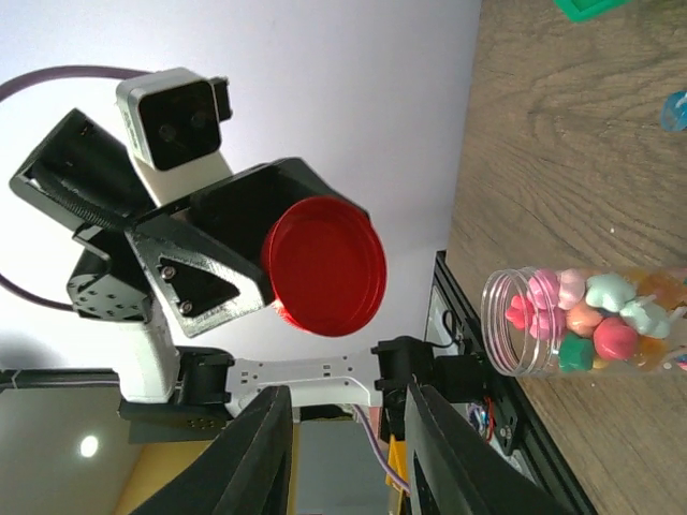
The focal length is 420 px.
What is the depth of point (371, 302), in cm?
20.7
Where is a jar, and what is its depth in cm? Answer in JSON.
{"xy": [573, 321], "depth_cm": 22.7}
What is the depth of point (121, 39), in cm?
62.6
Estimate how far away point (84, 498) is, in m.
2.924
